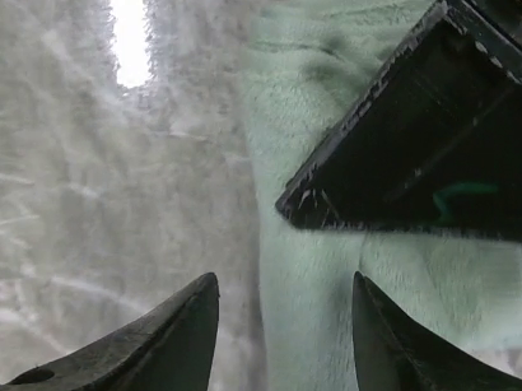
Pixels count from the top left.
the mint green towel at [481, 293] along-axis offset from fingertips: 22 millimetres.
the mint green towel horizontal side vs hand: Right.
